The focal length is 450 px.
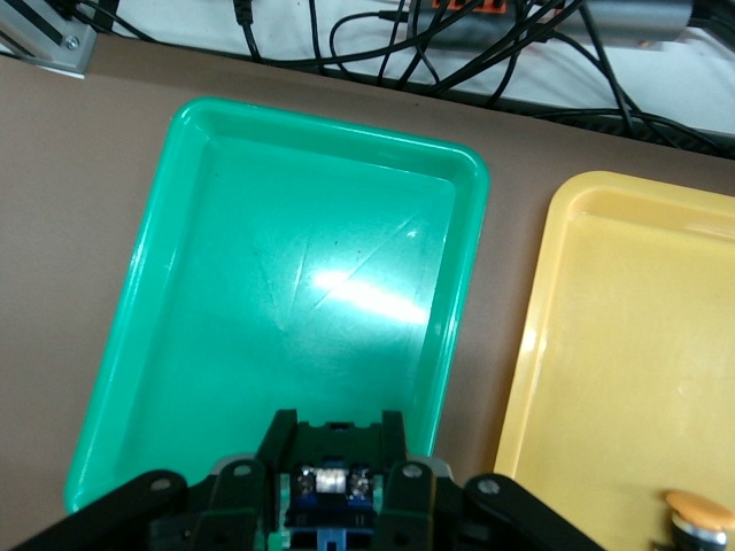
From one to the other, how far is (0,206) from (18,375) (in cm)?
14.5

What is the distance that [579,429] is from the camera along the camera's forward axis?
1.061ft

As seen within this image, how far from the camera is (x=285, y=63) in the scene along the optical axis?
1.207ft

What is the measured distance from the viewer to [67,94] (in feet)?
1.252

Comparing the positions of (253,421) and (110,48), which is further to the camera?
(110,48)

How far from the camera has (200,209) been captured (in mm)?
361

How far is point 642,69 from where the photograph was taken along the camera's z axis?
0.354 metres

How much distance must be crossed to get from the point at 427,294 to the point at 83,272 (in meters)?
0.282

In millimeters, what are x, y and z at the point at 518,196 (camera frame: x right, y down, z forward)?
(115, -63, 345)

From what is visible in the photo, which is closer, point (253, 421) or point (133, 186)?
point (253, 421)

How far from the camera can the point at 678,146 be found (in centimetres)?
34.7

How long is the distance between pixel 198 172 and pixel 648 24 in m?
0.372

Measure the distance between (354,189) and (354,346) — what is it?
12.3 cm

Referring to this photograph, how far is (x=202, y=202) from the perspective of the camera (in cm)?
36.2

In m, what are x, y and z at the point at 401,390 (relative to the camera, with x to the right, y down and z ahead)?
(0.023, 0.085, 0.334)

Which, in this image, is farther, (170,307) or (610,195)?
(170,307)

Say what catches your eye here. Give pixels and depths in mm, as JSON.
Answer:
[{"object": "yellow tray", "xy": [620, 346], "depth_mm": 328}, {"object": "yellow-orange cap", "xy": [699, 510], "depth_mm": 295}]

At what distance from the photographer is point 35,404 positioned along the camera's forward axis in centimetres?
35.3
